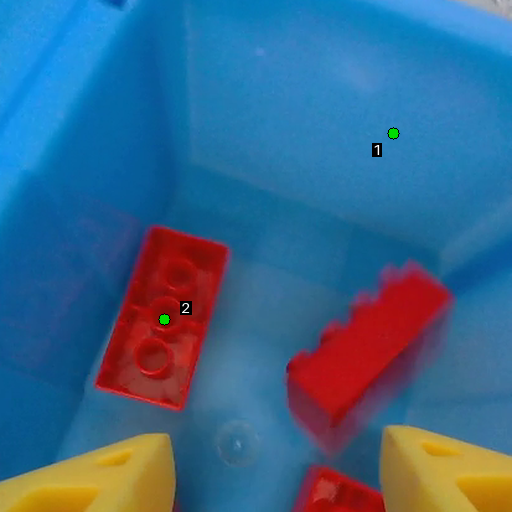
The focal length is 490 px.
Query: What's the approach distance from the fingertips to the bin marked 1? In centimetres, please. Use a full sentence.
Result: The gripper's remaining advance to be level with the bin marked 1 is 10.0 cm.
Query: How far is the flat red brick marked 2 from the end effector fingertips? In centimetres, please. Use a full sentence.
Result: The flat red brick marked 2 lies roughly 9.6 cm from the fingertips.
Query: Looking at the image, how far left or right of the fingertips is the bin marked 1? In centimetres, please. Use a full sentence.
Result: With respect to the gripper tips, the lateral displacement of the bin marked 1 is 4.1 cm right.
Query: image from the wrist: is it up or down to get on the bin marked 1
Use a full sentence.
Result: To be aimed dead at the bin marked 1, I should move in my camera view up.
